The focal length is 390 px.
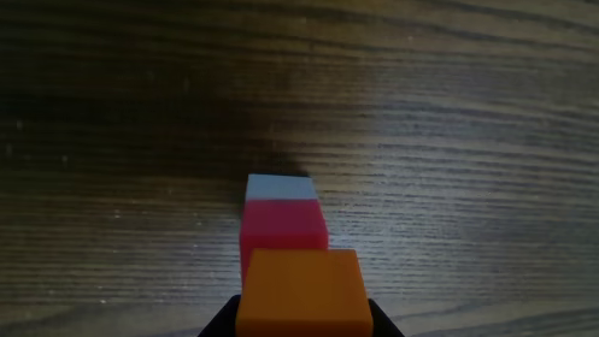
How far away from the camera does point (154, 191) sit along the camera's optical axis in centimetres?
15.8

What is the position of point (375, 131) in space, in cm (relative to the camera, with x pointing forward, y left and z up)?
(15.9, -3.1, 1.5)

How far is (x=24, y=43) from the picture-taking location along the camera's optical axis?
0.460 feet

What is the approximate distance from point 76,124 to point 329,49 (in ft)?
0.331

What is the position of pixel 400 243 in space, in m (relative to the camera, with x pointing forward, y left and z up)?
(0.172, -0.045, -0.033)

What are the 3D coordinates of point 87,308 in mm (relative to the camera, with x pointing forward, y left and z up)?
(169, 93, -62)

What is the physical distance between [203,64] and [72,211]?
0.080m

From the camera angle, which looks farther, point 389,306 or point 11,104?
point 389,306

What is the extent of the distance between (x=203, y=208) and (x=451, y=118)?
0.355ft

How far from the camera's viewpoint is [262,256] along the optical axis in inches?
3.67

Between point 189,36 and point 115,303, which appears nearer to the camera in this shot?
point 189,36

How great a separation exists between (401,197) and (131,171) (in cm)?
11.2

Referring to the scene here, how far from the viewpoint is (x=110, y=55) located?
0.144 metres

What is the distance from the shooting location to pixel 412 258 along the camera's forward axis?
0.175 m

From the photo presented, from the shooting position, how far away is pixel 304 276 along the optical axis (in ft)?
0.284

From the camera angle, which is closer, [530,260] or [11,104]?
[11,104]

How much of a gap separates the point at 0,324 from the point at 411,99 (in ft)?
0.657

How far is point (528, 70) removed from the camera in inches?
6.20

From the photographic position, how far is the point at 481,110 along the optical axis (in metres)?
0.160

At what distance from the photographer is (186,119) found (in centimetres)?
15.1

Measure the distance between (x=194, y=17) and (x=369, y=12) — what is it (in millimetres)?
64
